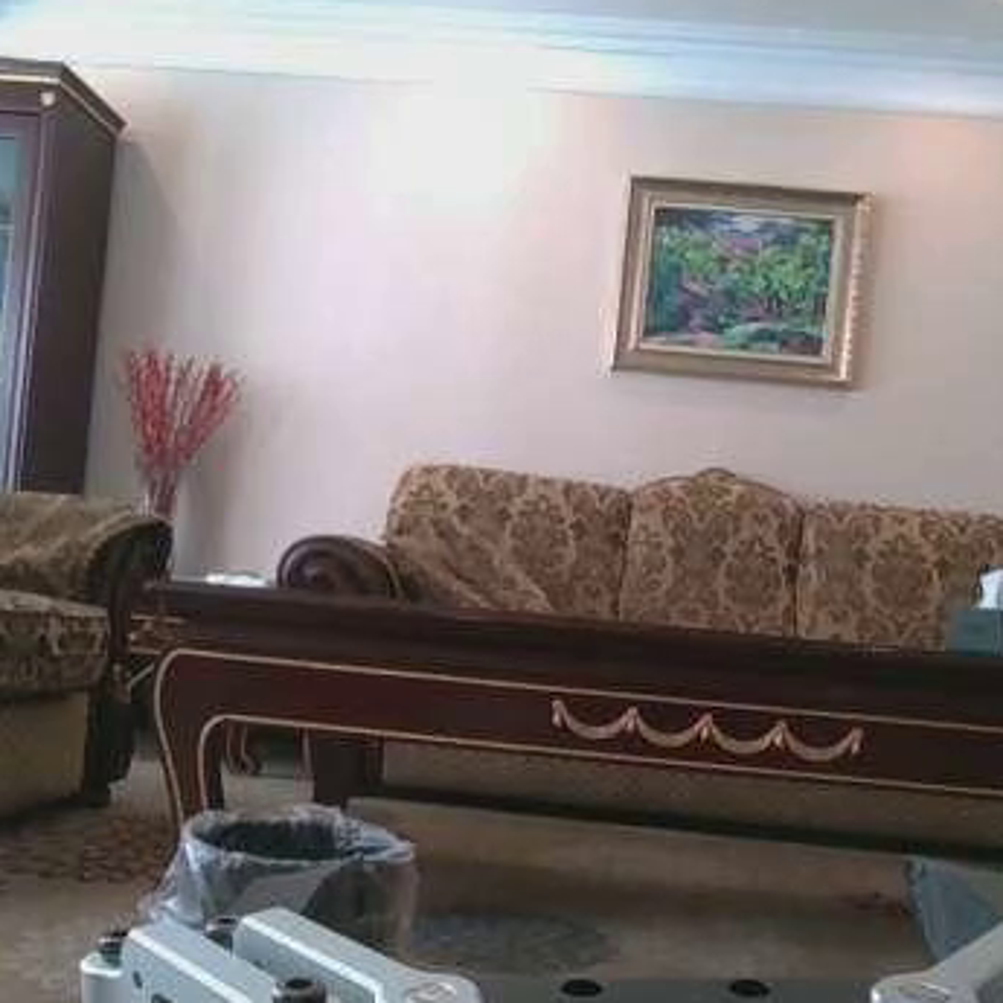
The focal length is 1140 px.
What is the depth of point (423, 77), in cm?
380.7
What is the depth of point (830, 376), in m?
3.698
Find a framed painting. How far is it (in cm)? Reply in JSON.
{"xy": [742, 274], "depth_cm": 372.3}
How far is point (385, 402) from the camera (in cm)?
380.6
